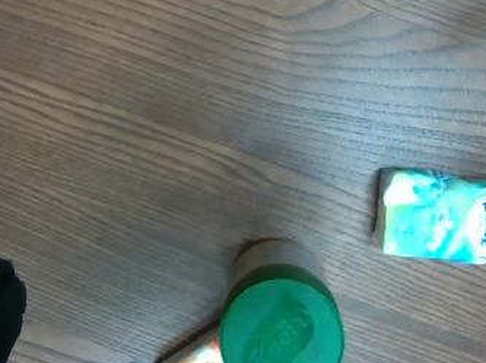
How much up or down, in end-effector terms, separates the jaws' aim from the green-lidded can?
down by 12.9 cm
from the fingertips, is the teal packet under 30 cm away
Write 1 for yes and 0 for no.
1
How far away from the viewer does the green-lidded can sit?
23.9 cm
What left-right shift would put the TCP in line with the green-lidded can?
right by 1.6 cm
